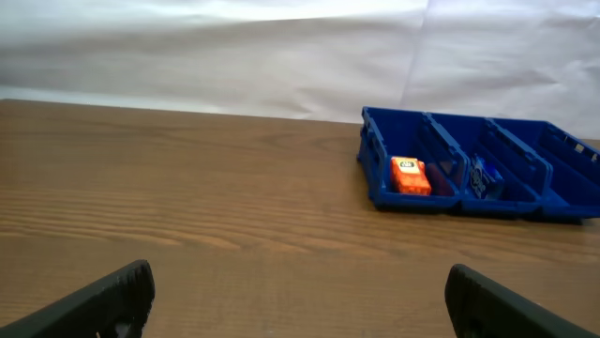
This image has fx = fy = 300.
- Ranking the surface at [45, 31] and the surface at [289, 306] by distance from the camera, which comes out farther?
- The surface at [45, 31].
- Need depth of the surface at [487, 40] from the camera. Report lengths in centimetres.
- 52.9 cm.
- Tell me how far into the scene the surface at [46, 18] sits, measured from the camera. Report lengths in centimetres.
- 52.2 cm.
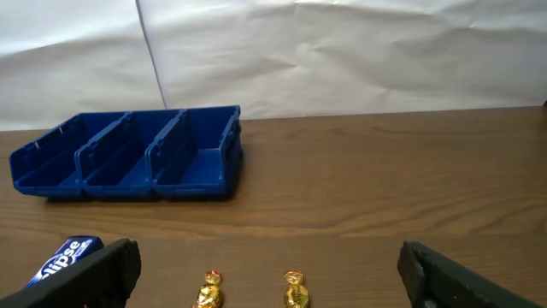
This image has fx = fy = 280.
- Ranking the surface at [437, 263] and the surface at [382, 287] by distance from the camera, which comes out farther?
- The surface at [382, 287].
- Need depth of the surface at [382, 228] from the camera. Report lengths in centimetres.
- 32.7 cm.
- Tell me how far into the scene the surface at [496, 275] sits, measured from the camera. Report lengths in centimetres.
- 26.6 cm.
